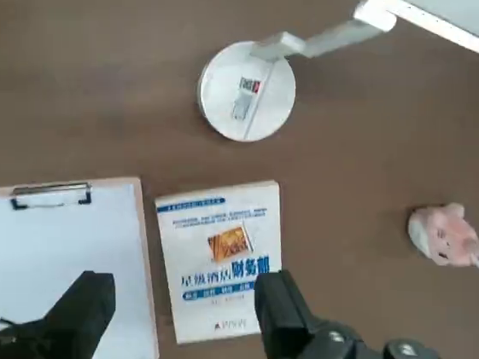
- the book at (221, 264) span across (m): 0.17
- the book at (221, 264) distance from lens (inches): 19
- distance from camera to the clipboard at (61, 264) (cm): 44
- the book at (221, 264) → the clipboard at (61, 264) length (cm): 22
